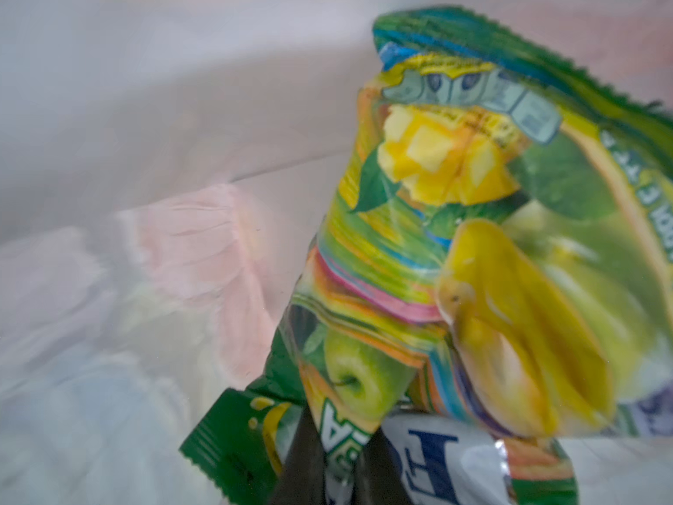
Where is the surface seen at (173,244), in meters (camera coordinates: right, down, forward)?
(-0.107, -0.005, 0.192)

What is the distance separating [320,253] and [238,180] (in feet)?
0.368

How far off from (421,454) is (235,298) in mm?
142

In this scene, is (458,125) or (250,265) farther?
(250,265)

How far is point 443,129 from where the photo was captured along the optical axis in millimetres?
60

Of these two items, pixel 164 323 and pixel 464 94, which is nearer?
pixel 464 94

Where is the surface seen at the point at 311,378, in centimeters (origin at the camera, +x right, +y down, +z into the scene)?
(-0.6, 3.0, 7.6)

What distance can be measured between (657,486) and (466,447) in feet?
0.495

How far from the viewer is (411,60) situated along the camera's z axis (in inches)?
2.72

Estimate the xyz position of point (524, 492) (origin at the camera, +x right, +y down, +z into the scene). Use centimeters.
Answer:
(4.8, 5.7, 7.8)

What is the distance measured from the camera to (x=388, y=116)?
0.064m

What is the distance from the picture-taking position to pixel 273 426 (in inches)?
3.81

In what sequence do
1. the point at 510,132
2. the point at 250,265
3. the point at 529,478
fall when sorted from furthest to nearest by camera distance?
1. the point at 250,265
2. the point at 529,478
3. the point at 510,132

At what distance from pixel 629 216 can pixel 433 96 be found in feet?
0.146

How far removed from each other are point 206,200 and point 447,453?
16.7cm

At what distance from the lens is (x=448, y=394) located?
0.075 m

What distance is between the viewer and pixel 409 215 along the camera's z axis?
2.57 inches

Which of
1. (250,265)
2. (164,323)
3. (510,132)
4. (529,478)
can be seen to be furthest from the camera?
(164,323)

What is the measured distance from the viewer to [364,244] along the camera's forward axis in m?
0.070

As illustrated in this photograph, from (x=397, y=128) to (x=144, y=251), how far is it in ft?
0.656

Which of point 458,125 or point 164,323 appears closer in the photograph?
point 458,125

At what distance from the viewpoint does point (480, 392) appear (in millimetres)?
72

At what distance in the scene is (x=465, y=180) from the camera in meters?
0.061
